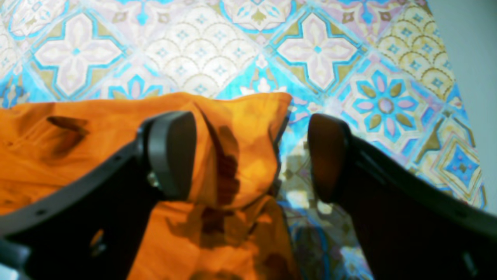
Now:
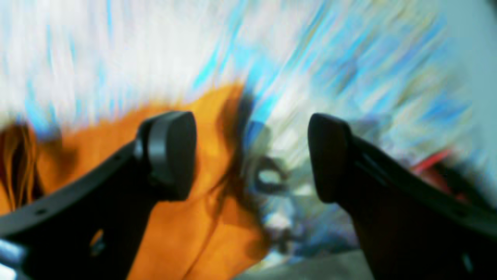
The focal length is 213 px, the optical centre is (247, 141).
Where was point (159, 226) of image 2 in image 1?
[172, 239]
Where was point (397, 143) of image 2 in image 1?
hidden
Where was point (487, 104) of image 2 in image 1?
out of view
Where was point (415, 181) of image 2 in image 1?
on the gripper
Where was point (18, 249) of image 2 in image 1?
on the gripper
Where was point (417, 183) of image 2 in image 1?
on the gripper
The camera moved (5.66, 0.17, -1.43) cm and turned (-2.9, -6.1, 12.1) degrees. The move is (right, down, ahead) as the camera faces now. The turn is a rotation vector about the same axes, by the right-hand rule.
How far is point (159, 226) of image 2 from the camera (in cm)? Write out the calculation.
Match in image 1: (172, 239)
Lens distortion: small
Without the rotation = (172, 239) rotated by (2.9, 6.1, -12.1) degrees = (218, 234)
Parallax in x = 218 - 159 = 59 px
Pixels from centre = 218 - 247 = -29 px
Depth = (focal length · move right - pixels from centre · move ahead) / parallax = (213 · 5.66 - (-29) · (-1.43)) / 59 = (1205.58 - 41.47) / 59 = 1164.11 / 59 = 19.7 cm
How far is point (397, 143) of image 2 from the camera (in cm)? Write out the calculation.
Match in image 1: hidden, so can't triangulate
Estimated depth ≈ 19.4 cm
